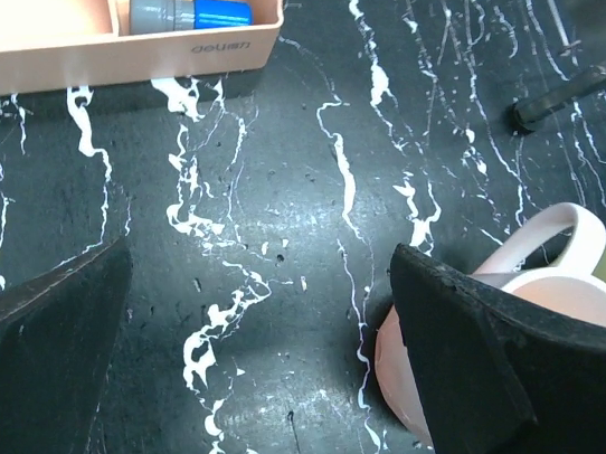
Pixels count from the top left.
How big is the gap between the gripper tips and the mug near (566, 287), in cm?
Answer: 12.9
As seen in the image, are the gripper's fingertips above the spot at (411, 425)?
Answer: yes
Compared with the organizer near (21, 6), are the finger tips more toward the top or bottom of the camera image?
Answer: bottom
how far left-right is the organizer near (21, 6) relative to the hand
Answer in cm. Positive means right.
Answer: -12.0
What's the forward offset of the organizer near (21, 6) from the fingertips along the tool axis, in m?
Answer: 0.131
